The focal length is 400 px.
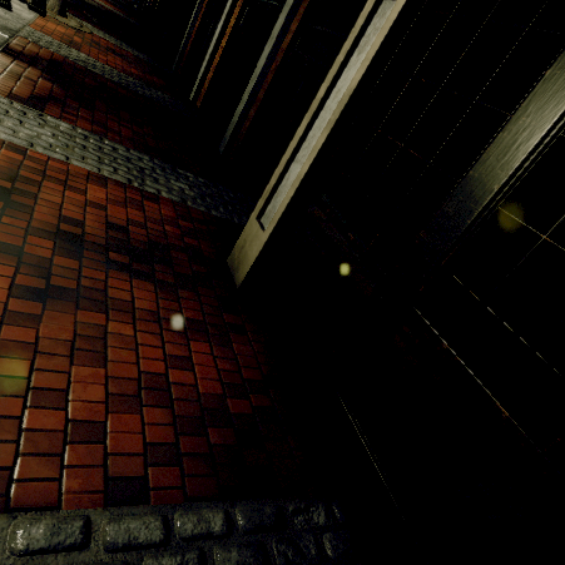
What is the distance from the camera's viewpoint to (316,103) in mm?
3602

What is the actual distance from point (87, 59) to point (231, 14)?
150 inches

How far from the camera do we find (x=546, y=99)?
6.63 feet

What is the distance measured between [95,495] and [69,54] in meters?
9.16

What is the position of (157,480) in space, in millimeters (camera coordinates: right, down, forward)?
(-646, 1017, 2014)

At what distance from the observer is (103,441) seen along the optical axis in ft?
6.70

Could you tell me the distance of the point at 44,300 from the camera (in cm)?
261

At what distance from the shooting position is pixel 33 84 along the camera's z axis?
5755mm

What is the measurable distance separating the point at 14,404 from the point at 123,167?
369cm

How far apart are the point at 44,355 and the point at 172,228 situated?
2.32 metres

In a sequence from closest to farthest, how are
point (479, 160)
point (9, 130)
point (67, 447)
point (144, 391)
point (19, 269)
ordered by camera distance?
point (67, 447) → point (479, 160) → point (144, 391) → point (19, 269) → point (9, 130)

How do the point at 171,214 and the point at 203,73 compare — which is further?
the point at 203,73

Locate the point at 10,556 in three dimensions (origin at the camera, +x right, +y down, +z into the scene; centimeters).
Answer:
(-103, 104, 146)

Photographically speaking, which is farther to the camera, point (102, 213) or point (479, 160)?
point (102, 213)

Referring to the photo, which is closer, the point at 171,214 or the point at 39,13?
the point at 171,214

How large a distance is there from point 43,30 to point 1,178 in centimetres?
753

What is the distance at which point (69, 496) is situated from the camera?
5.73 feet

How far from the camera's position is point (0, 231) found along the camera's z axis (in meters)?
2.92

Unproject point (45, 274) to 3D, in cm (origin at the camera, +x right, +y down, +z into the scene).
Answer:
(-168, -5, 279)

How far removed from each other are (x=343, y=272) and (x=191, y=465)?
5.59 ft

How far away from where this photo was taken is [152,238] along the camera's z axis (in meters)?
3.96

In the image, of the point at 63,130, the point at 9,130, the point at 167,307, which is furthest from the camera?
the point at 63,130

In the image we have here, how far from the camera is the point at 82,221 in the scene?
3.58 metres
